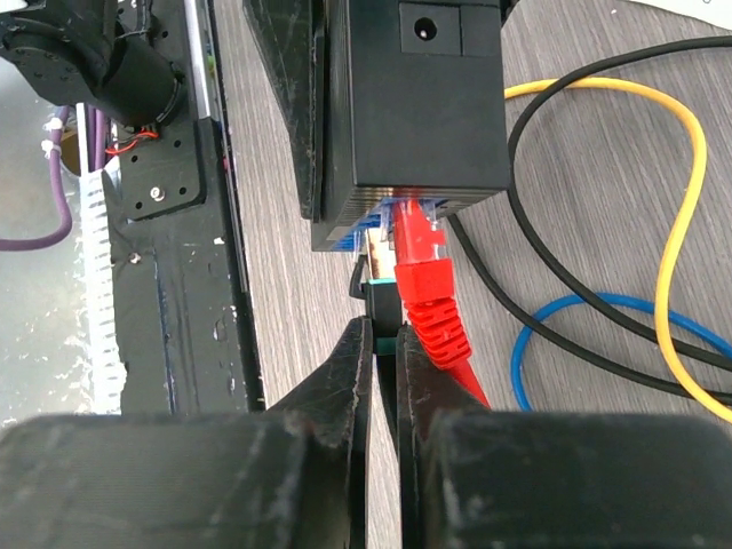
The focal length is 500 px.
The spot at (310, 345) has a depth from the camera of 13.5 in.
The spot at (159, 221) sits 15.6 in from the camera.
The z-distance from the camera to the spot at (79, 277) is 16.1 in.
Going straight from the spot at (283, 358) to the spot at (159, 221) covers 6.0 in.
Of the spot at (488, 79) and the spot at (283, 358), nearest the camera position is the spot at (488, 79).
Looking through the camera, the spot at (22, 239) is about 17.3 in away.
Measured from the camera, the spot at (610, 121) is 11.9 in away.
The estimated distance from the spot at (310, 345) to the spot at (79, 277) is 8.2 in.
